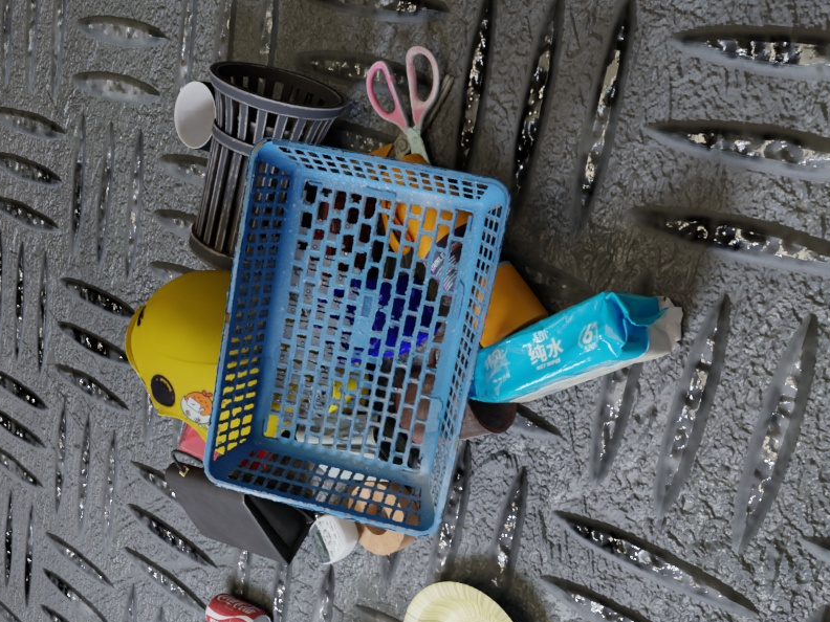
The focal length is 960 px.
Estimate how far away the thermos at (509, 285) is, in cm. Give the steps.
Opposite edges: (392, 143), (505, 337)
Actual size across the view ≈ 24.2 cm
Size in the image = sqrt((505 - 392)^2 + (337 - 143)^2) = 225 px
Depth = focal length * actual size / size in the image = 960 * 24.2 / 225 = 103.3 cm
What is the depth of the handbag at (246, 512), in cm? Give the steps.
Opposite edges: (165, 475), (306, 535)
Actual size across the view ≈ 20.8 cm
Size in the image = sqrt((306 - 165)^2 + (535 - 475)^2) = 153 px
Depth = focal length * actual size / size in the image = 960 * 20.8 / 153 = 130.5 cm
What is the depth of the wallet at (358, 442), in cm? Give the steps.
Opposite edges: (281, 431), (419, 467)
Actual size across the view ≈ 17.4 cm
Size in the image = sqrt((419 - 281)^2 + (467 - 431)^2) = 143 px
Depth = focal length * actual size / size in the image = 960 * 17.4 / 143 = 116.8 cm
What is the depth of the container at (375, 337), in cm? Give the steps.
Opposite edges: (387, 159), (322, 513)
Actual size across the view ≈ 36.8 cm
Size in the image = sqrt((387 - 322)^2 + (513 - 159)^2) = 360 px
Depth = focal length * actual size / size in the image = 960 * 36.8 / 360 = 98.1 cm
